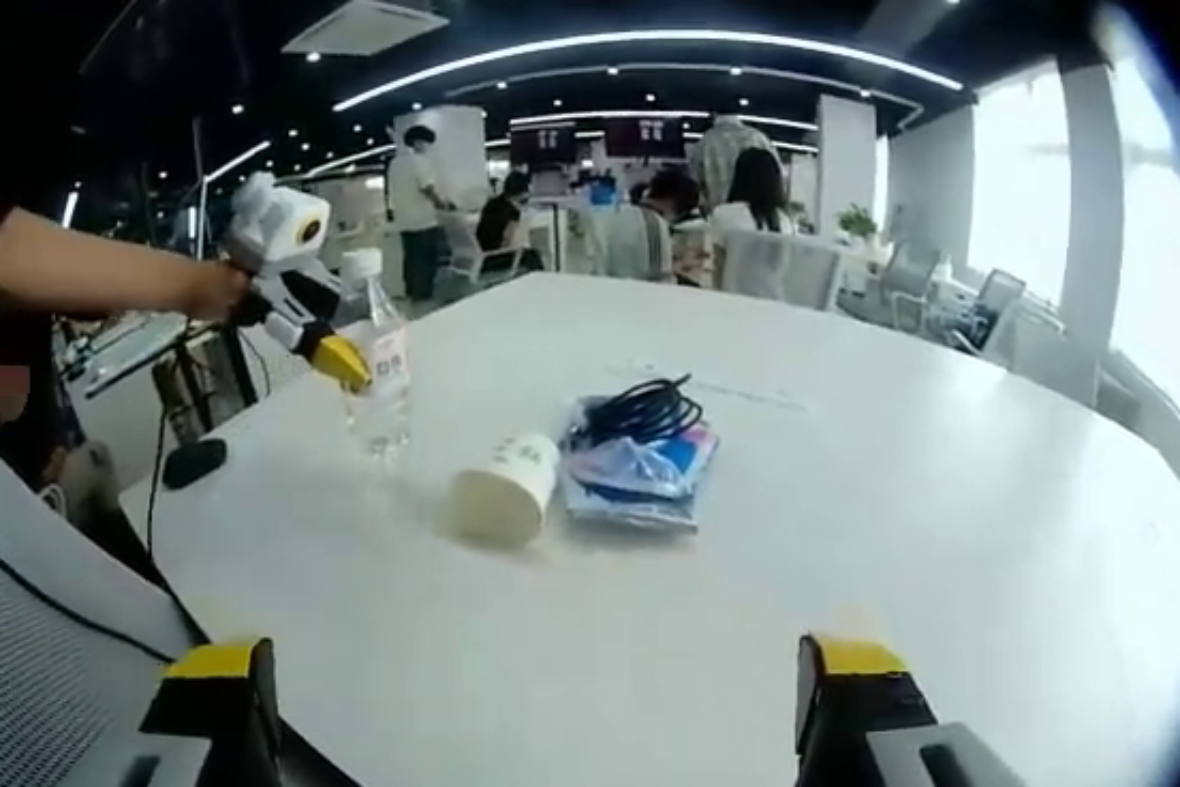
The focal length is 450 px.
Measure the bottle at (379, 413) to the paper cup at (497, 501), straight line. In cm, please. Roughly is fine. approx. 12 centimeters
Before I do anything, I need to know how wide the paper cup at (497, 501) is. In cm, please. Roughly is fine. approx. 7 centimeters
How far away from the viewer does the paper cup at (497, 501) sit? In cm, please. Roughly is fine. approx. 33 centimeters
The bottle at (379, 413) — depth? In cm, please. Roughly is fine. approx. 35 centimeters
